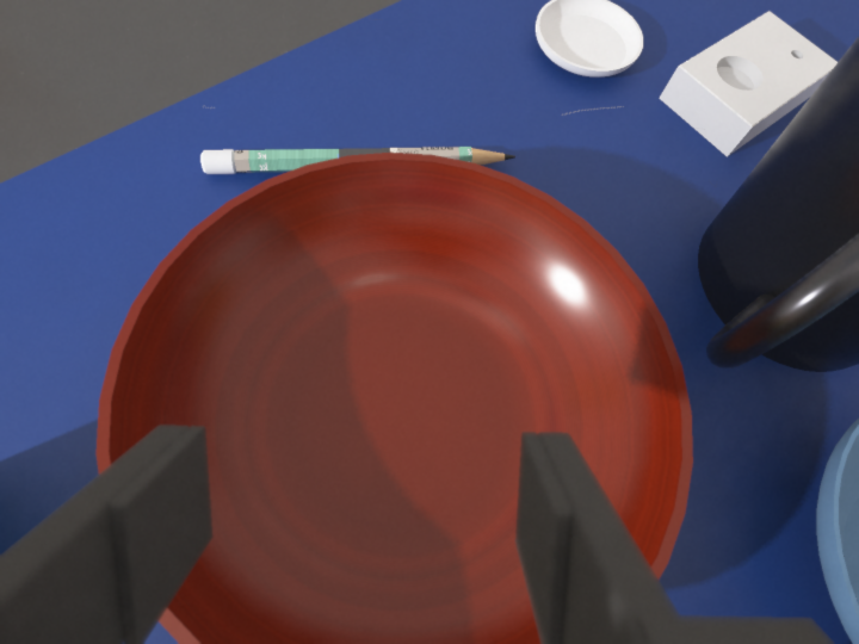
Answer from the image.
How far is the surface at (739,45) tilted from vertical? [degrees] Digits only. 90
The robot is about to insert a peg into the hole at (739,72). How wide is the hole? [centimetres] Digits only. 2
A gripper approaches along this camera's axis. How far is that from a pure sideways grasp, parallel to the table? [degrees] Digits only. 65
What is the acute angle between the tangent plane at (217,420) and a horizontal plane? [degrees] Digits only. 36
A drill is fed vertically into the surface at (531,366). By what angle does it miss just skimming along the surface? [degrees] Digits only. 62
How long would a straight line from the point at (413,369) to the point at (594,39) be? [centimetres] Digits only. 19
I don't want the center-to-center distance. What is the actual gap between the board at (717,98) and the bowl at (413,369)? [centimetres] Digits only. 11
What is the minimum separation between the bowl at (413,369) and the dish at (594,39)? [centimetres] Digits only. 10
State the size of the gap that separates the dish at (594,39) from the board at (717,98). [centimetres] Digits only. 2
